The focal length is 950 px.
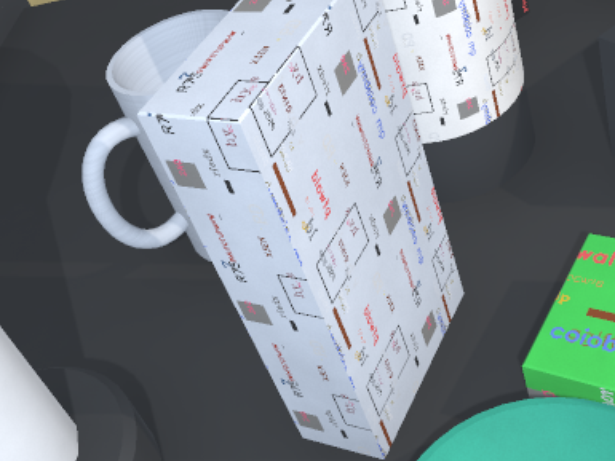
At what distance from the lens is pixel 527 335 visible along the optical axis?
0.406 meters

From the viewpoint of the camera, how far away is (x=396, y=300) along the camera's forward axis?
0.374 m

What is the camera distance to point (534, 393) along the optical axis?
1.202ft

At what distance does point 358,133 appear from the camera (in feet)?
1.086

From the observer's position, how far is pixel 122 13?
75.5cm

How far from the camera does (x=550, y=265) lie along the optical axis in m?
0.430
